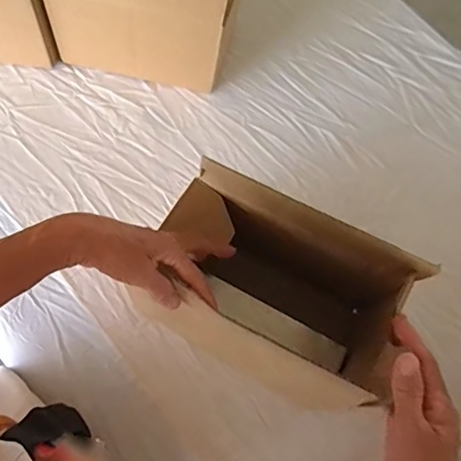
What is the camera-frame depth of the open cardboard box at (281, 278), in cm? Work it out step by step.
Opposite edges: (160, 227), (391, 343)
Actual size parallel to the image plane ~ 26.6 cm
Size in pixels = sqrt((391 - 160)**2 + (343 - 227)**2) = 258 px
Focal length ~ 520 px
Depth = focal length * actual size / size in pixels = 520 * 26.6 / 258 = 53.6 cm
